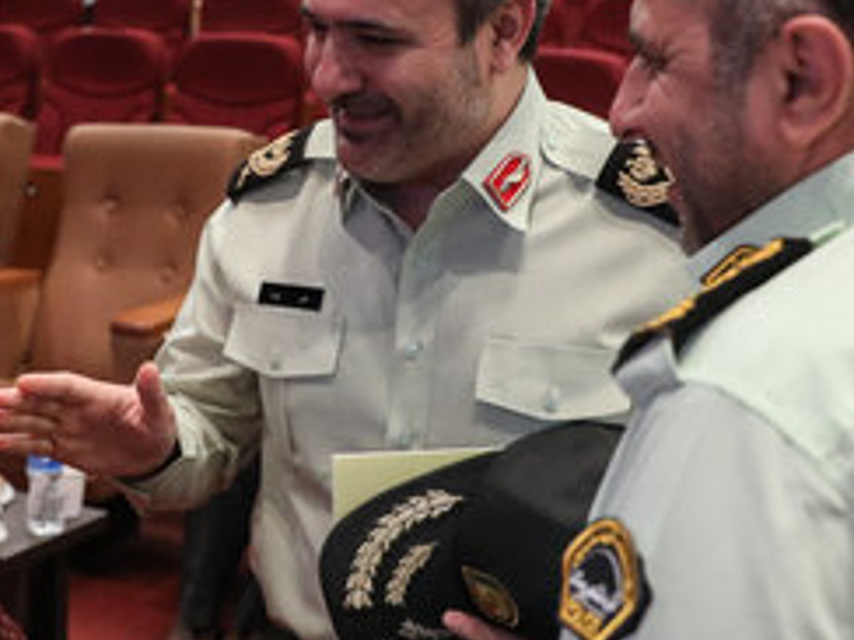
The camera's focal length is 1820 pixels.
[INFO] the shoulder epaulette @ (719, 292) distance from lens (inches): 37.5
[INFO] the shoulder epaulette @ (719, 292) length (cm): 11.8
